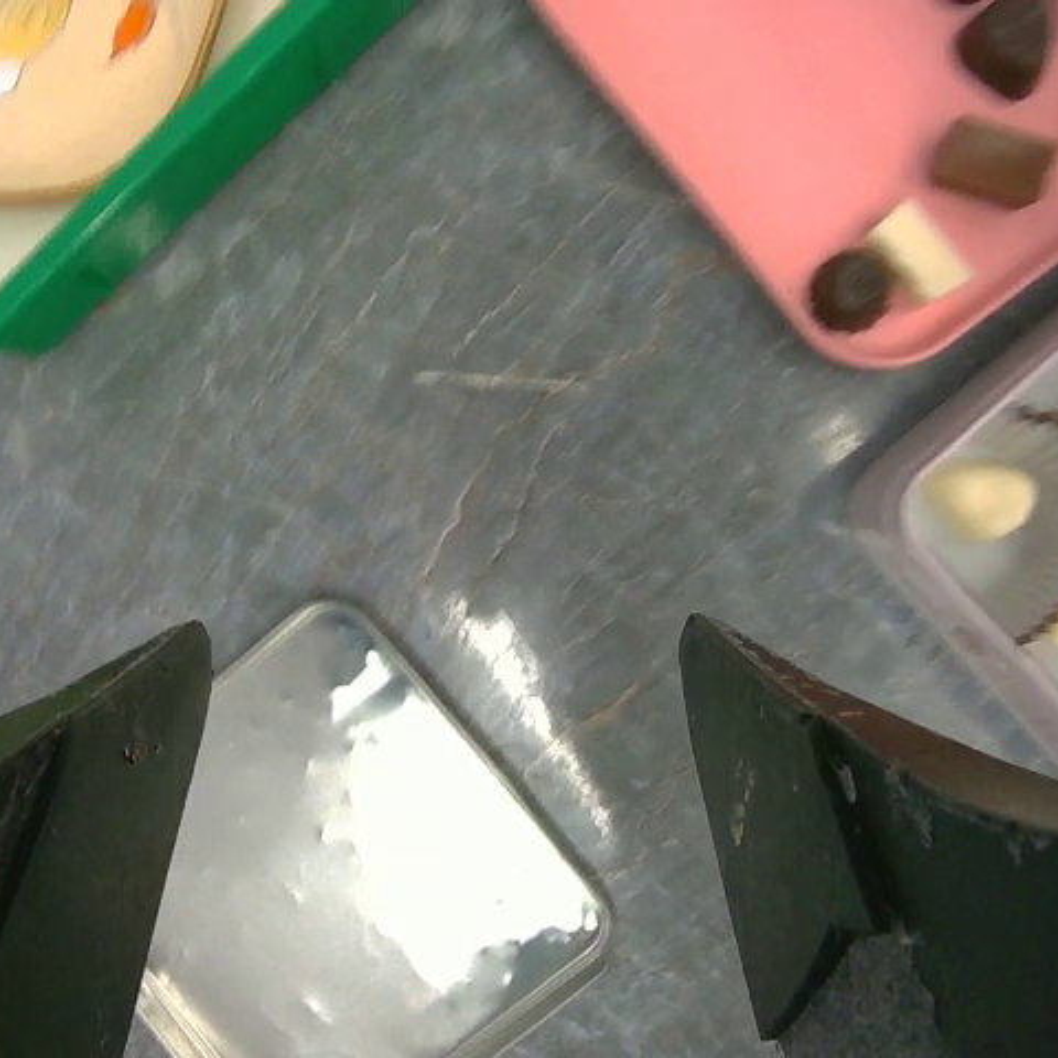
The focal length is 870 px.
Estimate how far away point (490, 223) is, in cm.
33.8
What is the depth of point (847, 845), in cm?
8.7
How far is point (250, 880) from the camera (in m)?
0.362
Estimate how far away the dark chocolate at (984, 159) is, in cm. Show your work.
Physical size: about 3.8 cm
Endpoints: (936, 144), (1045, 179)
Size in pixels = sqrt((1045 - 936)^2 + (179 - 144)^2) = 114 px
Depth = focal length * physical size / size in pixels = 870 * 3.8 / 114 = 29.0 cm
